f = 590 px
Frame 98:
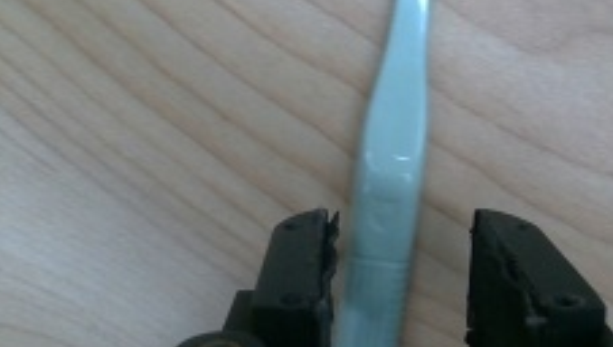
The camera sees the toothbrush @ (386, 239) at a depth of 11.2 cm.
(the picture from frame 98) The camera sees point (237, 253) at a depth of 12.2 cm.
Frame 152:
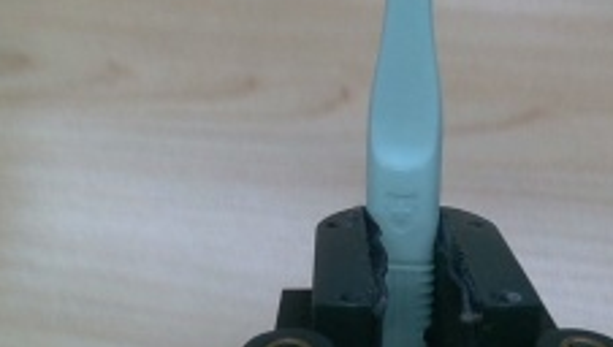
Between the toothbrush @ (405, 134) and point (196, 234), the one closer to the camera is the toothbrush @ (405, 134).
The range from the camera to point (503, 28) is 21.9 cm.
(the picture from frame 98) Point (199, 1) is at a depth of 11.5 cm.
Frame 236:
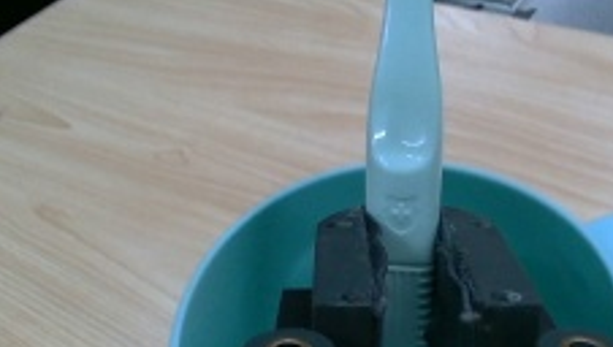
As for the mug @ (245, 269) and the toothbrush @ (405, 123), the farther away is the mug.
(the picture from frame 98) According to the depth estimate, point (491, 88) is 11.3 cm from the camera.
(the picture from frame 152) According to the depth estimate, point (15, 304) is 19.7 cm from the camera.
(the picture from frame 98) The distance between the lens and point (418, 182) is 11.1 cm.
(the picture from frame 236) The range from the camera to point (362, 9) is 40.4 cm.
